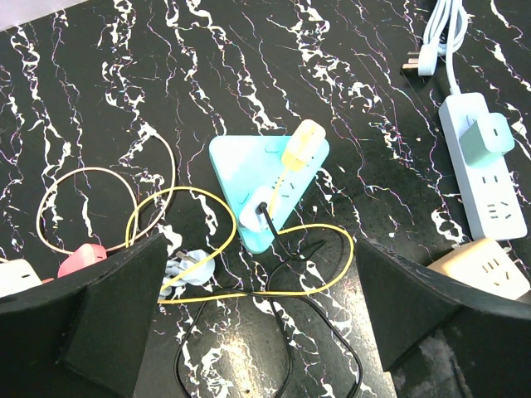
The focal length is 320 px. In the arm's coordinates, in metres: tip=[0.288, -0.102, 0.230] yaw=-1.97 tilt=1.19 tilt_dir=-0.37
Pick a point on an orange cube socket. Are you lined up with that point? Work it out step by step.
Orange cube socket: at (486, 269)
Where the gripper would land, going straight down: (278, 281)
Error right in the picture ~ 0.191 m
Error up in the picture ~ 0.006 m
Picture right, in the arm's axes = (cos(yaw), sin(yaw)) = (cos(-1.97), sin(-1.97)) = (-0.389, -0.921)
Picture up, in the arm's axes = (-sin(yaw), cos(yaw)) = (0.921, -0.389)
Move = error right * picture right + error up * picture up = 0.191 * (-0.389, -0.921) + 0.006 * (0.921, -0.389) = (-0.069, -0.178) m
Goal = tip + move = (0.288, -0.102) + (-0.069, -0.178) = (0.219, -0.280) m
Length of the move = sqrt((-0.069)**2 + (-0.178)**2) = 0.191 m
Lined up (within 0.02 m)? 0.191 >= 0.02, so no
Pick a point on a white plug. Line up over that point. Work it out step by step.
White plug: at (257, 207)
Where the gripper would land, going straight down: (278, 281)
Error right in the picture ~ -0.016 m
Error up in the picture ~ 0.059 m
Picture right, in the arm's axes = (cos(yaw), sin(yaw)) = (cos(-1.97), sin(-1.97)) = (-0.389, -0.921)
Picture up, in the arm's axes = (-sin(yaw), cos(yaw)) = (0.921, -0.389)
Move = error right * picture right + error up * picture up = -0.016 * (-0.389, -0.921) + 0.059 * (0.921, -0.389) = (0.061, -0.008) m
Goal = tip + move = (0.288, -0.102) + (0.061, -0.008) = (0.349, -0.110) m
Length of the move = sqrt(0.061**2 + (-0.008)**2) = 0.062 m
Lined up to begin with (within 0.02 m)? 0.062 >= 0.02, so no
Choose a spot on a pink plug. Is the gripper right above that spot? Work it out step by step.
Pink plug: at (79, 259)
Where the gripper would land, going straight down: (278, 281)
Error right in the picture ~ -0.212 m
Error up in the picture ~ 0.020 m
Picture right, in the arm's axes = (cos(yaw), sin(yaw)) = (cos(-1.97), sin(-1.97)) = (-0.389, -0.921)
Picture up, in the arm's axes = (-sin(yaw), cos(yaw)) = (0.921, -0.389)
Move = error right * picture right + error up * picture up = -0.212 * (-0.389, -0.921) + 0.020 * (0.921, -0.389) = (0.101, 0.187) m
Goal = tip + move = (0.288, -0.102) + (0.101, 0.187) = (0.389, 0.085) m
Length of the move = sqrt(0.101**2 + 0.187**2) = 0.213 m
Lined up (within 0.02 m)? 0.213 >= 0.02, so no
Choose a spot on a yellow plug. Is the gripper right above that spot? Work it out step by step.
Yellow plug: at (301, 143)
Where the gripper would land, going straight down: (278, 281)
Error right in the picture ~ 0.026 m
Error up in the picture ~ 0.125 m
Picture right, in the arm's axes = (cos(yaw), sin(yaw)) = (cos(-1.97), sin(-1.97)) = (-0.389, -0.921)
Picture up, in the arm's axes = (-sin(yaw), cos(yaw)) = (0.921, -0.389)
Move = error right * picture right + error up * picture up = 0.026 * (-0.389, -0.921) + 0.125 * (0.921, -0.389) = (0.105, -0.073) m
Goal = tip + move = (0.288, -0.102) + (0.105, -0.073) = (0.393, -0.175) m
Length of the move = sqrt(0.105**2 + (-0.073)**2) = 0.128 m
Lined up (within 0.02 m)? 0.128 >= 0.02, so no
